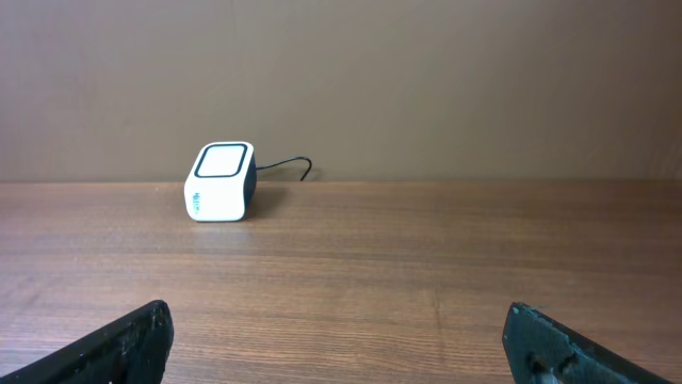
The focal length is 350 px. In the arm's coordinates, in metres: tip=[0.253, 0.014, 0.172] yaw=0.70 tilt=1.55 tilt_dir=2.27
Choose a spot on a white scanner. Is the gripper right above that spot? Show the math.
White scanner: pixel (221, 181)
Spot straight below the gripper: below the picture
Offset right in the picture: about -0.176 m
Offset up in the picture: about 0.389 m
Picture right, in the arm's axes = (cos(yaw), sin(yaw)) = (cos(0.70), sin(0.70)) = (0.765, 0.644)
Picture up, in the arm's axes = (-sin(yaw), cos(yaw)) = (-0.644, 0.765)
Move = offset right * picture right + offset up * picture up = -0.176 * (0.765, 0.644) + 0.389 * (-0.644, 0.765) = (-0.385, 0.184) m
Goal = tip + move = (0.253, 0.014) + (-0.385, 0.184) = (-0.132, 0.198) m
Distance to move = sqrt((-0.385)^2 + 0.184^2) = 0.427 m
Lined up (within 0.02 m)? 0.427 >= 0.02, so no
